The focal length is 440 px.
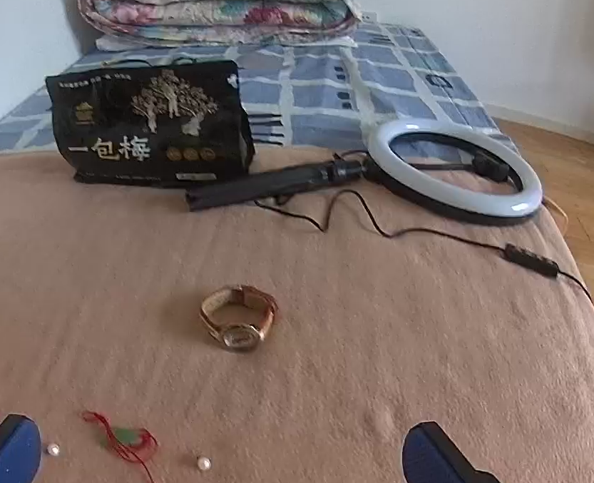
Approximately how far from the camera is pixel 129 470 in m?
0.25

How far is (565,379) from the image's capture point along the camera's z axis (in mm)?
329

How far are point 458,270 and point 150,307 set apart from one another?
0.30 m

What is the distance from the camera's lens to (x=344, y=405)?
0.31m

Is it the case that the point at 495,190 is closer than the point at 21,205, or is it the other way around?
the point at 21,205

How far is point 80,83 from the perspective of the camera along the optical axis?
0.44 meters

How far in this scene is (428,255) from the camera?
44.4 centimetres

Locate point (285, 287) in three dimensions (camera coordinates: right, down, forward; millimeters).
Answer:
(-10, 41, 397)

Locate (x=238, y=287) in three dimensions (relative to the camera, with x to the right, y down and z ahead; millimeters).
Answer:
(-50, 39, 372)

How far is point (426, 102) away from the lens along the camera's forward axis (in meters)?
0.82

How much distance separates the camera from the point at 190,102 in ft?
1.48

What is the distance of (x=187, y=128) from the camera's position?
0.46 m

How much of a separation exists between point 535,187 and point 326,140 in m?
0.31

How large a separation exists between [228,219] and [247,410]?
227mm

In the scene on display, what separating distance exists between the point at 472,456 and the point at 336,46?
103.1 cm

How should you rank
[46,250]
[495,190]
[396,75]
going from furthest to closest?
[396,75] → [495,190] → [46,250]

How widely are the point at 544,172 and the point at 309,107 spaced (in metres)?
1.01

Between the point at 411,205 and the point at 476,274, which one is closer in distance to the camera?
the point at 476,274

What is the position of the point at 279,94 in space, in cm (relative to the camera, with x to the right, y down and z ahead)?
(-2.5, -27.5, 79.1)

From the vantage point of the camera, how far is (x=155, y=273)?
0.40m

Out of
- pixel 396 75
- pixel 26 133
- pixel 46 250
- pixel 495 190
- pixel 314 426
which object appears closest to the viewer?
pixel 314 426

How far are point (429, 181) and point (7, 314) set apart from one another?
18.59 inches

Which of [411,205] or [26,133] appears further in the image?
[26,133]
